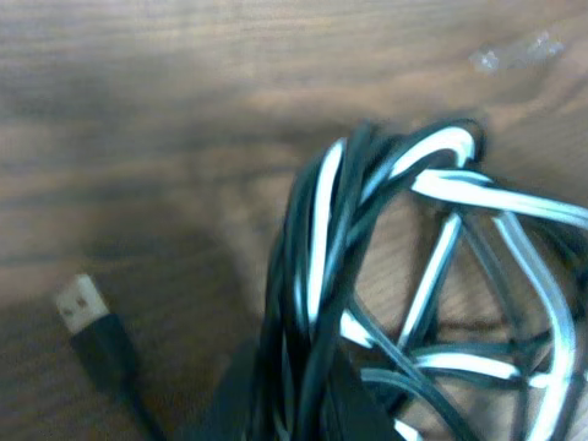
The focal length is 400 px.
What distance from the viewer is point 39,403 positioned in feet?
0.348

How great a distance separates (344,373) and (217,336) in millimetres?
63

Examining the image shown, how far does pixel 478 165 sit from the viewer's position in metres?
0.191

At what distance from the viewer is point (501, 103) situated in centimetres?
22.0

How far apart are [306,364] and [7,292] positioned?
0.091 metres

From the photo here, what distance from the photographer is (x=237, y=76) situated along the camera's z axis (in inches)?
6.48

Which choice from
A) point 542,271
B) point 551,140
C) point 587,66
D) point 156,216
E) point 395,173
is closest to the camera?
point 395,173

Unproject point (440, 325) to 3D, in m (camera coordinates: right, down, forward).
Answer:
(0.057, 0.041, 0.155)

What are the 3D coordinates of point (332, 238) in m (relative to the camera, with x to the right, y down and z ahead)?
(0.009, 0.004, 0.092)

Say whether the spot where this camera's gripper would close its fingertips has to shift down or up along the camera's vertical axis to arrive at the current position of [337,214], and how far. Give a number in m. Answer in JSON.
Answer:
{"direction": "up", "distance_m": 0.035}

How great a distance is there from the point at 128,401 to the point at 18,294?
0.143 ft

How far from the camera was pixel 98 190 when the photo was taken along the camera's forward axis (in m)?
0.130

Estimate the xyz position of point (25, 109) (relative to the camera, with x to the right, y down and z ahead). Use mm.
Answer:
(-89, -37, 131)

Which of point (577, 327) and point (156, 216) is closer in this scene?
point (156, 216)

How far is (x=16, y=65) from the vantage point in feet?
0.442

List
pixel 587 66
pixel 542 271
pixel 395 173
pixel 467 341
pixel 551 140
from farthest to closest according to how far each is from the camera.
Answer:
pixel 587 66 > pixel 551 140 > pixel 542 271 > pixel 467 341 > pixel 395 173

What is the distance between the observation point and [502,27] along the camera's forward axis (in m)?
0.247

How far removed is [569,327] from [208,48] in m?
0.201

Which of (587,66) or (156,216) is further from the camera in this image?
(587,66)

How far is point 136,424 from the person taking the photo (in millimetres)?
112

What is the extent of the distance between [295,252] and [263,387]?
29 millimetres

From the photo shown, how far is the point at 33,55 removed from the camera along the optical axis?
138mm

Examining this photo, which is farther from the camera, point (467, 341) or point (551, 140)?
point (551, 140)

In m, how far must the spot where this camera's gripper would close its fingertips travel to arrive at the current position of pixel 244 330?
0.039

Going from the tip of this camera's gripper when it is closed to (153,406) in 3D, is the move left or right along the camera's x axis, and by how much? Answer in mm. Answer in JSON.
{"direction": "left", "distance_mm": 40}

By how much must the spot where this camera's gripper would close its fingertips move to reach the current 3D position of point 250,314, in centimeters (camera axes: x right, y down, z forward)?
(-1.4, -0.2, 3.8)

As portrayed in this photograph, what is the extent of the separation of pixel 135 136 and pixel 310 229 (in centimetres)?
8.4
